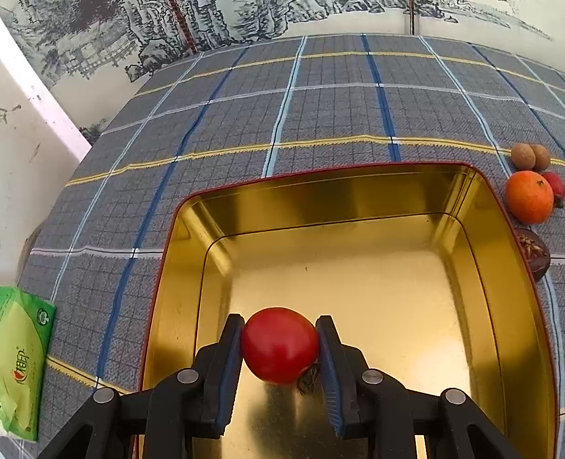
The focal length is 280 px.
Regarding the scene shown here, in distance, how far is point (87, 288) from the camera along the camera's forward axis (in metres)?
0.199

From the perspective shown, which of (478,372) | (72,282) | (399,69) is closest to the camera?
(478,372)

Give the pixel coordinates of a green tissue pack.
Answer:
(8,360)

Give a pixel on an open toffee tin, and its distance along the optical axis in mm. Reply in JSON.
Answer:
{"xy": [506, 287], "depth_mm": 108}

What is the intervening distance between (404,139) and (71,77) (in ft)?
2.780

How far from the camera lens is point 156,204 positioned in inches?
9.30

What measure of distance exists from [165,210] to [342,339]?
0.577ft

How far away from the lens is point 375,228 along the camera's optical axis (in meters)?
0.174

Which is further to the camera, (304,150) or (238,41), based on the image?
(238,41)

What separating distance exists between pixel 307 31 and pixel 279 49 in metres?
0.179

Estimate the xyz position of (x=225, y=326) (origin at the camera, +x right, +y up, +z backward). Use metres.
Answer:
(-0.022, -0.037, -0.103)

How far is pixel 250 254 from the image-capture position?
0.597ft

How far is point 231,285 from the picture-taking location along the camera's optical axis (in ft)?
0.570

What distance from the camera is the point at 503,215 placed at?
0.108 m

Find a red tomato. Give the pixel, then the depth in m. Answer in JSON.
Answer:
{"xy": [279, 344], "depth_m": 0.096}

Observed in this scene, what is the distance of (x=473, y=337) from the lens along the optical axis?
0.123 meters

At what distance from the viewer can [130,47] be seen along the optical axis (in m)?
0.509

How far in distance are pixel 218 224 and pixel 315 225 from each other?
0.203 ft

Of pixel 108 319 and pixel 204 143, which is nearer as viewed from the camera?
pixel 108 319

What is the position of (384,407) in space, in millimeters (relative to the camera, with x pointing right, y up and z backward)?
(27, -46, -60)
